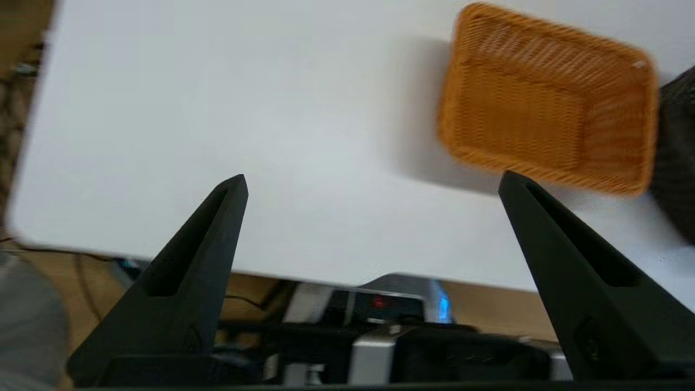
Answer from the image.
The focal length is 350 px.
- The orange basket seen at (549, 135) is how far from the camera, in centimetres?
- 51.6 centimetres
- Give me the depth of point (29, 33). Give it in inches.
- 41.8 inches
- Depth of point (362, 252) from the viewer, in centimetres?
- 45.7 centimetres
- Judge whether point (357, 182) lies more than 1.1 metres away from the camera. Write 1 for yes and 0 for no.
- 0
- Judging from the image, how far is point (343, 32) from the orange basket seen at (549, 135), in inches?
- 13.1 inches
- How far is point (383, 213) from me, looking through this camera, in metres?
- 0.465 metres
